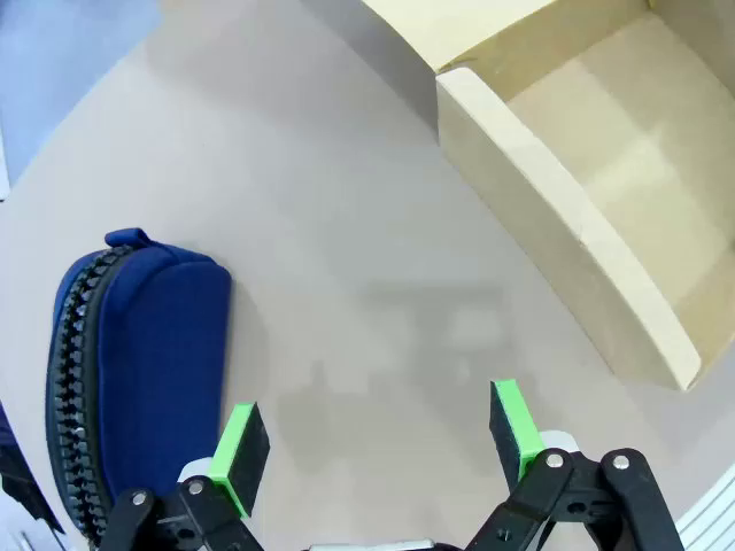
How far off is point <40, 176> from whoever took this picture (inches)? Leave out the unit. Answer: 12.7
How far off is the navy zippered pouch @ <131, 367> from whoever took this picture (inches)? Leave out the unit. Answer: 7.7
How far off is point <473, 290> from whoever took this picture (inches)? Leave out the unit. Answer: 9.6
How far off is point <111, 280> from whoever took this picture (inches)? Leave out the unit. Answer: 7.4
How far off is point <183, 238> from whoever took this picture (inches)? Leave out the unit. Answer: 11.1
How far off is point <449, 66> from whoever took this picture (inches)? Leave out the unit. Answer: 6.9
